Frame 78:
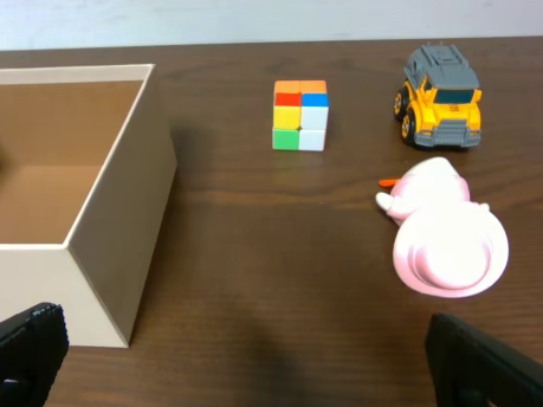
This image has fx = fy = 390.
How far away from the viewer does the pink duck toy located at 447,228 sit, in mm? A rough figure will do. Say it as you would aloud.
Two hundred thirty-six millimetres.
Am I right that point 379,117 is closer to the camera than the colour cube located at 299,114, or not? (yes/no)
No.
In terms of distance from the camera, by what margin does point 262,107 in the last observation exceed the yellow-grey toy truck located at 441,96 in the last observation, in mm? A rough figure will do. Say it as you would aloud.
Ninety-three millimetres.
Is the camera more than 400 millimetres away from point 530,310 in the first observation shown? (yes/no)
No.
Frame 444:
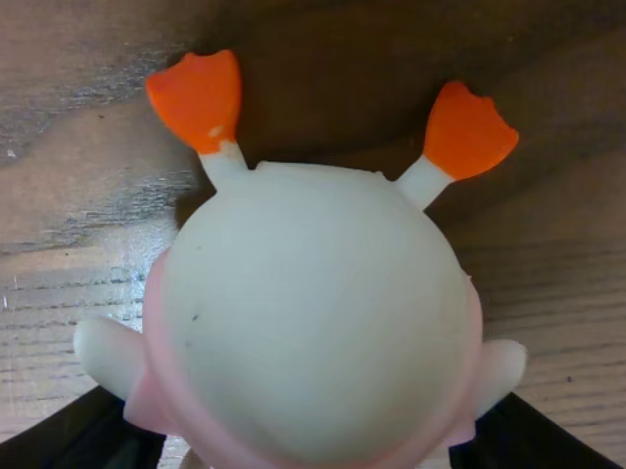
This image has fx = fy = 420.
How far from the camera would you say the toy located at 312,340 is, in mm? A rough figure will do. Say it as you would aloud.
Fifty-three millimetres.
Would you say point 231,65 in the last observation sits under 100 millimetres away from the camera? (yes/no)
Yes.
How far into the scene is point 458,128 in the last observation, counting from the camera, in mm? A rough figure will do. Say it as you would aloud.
Sixty-eight millimetres.
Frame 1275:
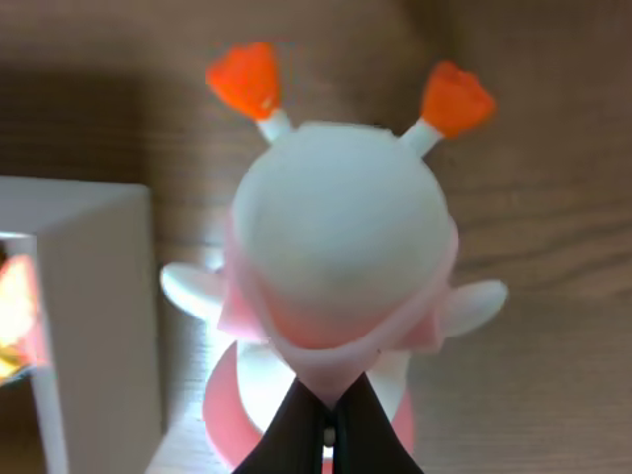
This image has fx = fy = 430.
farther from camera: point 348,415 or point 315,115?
Point 315,115.
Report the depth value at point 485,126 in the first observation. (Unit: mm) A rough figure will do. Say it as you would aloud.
Four hundred five millimetres.
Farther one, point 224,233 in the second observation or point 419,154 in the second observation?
Point 419,154 in the second observation.
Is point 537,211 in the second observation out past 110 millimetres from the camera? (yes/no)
No.
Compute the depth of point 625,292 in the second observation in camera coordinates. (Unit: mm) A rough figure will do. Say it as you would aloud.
Ninety-three millimetres.
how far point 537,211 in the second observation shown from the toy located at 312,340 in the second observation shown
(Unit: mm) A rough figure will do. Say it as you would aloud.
Fifty-nine millimetres.
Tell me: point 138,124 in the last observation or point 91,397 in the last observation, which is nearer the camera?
Point 91,397 in the last observation.
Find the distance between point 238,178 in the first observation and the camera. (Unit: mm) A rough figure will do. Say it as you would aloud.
Three hundred forty-nine millimetres.
